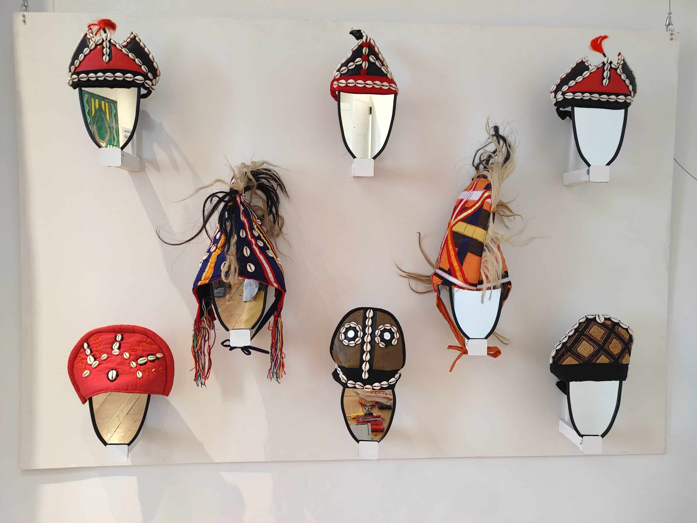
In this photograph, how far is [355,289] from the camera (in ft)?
3.67

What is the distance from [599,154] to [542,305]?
16.7 inches

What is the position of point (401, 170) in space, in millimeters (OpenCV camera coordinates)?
(145, -249, 1115)

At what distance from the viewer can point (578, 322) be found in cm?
106

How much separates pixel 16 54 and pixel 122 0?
1.00ft

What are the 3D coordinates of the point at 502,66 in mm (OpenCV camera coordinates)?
(421, -533, 1111)

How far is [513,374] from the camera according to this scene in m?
1.15

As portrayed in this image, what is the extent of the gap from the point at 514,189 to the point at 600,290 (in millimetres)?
378

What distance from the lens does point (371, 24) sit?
42.8 inches

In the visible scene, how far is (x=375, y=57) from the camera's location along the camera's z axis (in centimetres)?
96

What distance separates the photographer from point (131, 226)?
1.09 m

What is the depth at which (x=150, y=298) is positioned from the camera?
1.10m

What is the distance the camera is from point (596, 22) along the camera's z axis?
1162mm

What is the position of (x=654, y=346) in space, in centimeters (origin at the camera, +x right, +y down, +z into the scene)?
(88, 25, 117)

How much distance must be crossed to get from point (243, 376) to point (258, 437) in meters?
0.18

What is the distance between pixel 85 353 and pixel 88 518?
50 cm

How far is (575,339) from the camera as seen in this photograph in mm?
1047

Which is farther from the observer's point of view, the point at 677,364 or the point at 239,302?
the point at 677,364

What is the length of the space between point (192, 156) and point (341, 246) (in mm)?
468
